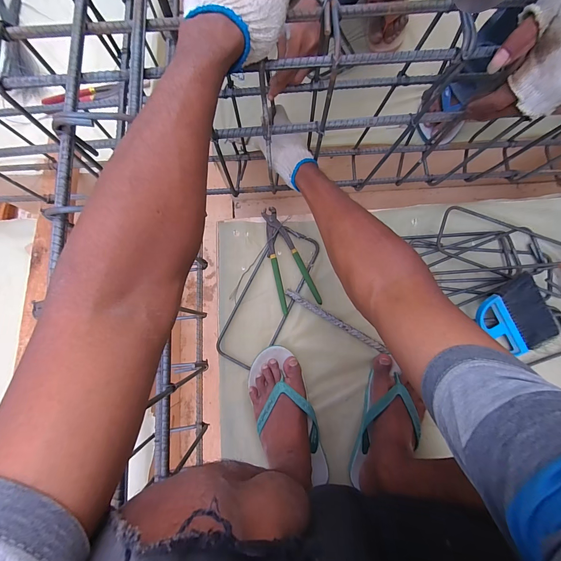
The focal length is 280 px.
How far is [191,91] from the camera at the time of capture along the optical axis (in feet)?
0.731

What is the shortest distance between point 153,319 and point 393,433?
0.446 metres

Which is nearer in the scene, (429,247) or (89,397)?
(89,397)

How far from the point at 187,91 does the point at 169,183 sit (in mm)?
80

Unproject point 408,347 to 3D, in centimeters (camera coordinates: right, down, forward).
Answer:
(11.2, 5.9, 25.2)

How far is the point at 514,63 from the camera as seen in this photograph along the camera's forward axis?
11.93 inches

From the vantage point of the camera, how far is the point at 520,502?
0.166m

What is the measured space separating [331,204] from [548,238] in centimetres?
50.9

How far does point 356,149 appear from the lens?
0.574 meters

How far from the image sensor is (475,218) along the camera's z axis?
0.561m

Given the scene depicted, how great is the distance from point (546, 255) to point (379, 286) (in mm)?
511

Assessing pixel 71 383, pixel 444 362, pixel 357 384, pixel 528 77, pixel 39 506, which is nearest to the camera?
pixel 39 506

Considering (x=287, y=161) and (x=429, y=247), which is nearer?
(x=287, y=161)

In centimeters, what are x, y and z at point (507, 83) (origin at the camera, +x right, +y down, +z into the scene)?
(24.7, -21.4, 31.0)

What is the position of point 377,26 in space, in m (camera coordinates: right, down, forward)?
(0.210, -0.555, 0.618)

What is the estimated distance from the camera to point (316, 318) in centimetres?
57.7

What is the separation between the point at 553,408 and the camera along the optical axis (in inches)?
6.88

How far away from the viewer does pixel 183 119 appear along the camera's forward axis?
21.6 cm

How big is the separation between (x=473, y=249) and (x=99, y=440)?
2.161ft

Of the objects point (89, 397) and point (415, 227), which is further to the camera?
point (415, 227)

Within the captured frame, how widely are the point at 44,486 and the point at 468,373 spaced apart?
249 mm

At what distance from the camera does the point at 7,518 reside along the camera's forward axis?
0.108 m

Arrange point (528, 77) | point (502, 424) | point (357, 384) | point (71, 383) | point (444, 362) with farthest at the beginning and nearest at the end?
point (357, 384) > point (528, 77) > point (444, 362) > point (502, 424) > point (71, 383)
